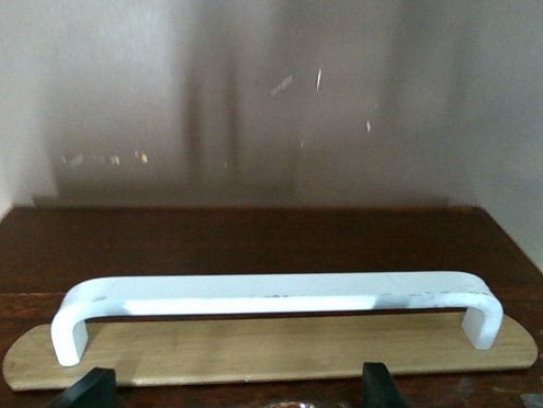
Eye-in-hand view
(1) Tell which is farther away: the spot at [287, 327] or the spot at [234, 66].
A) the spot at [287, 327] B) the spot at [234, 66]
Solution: B
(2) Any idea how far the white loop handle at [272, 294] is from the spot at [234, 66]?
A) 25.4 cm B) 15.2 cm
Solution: B
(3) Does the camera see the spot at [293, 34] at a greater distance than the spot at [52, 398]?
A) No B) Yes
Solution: B
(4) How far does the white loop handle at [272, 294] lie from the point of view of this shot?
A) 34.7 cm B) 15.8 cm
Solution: B
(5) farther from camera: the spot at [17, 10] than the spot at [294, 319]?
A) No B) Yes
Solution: B
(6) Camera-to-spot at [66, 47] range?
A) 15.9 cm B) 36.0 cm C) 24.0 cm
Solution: C
